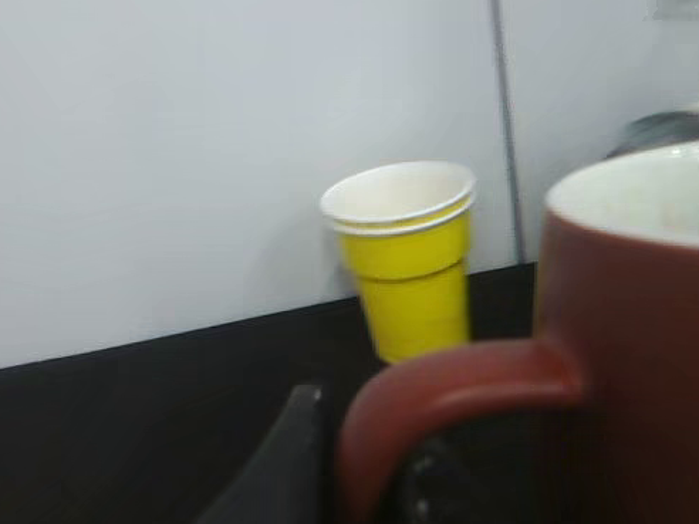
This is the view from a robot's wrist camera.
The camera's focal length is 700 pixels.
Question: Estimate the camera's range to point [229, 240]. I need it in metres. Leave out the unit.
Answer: 0.402

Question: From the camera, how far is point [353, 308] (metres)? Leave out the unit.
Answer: 0.401

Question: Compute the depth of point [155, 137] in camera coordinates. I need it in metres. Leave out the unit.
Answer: 0.377

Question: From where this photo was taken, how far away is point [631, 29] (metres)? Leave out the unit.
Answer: 0.376

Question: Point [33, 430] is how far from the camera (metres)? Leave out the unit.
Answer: 0.347

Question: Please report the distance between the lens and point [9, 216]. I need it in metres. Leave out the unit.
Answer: 0.387

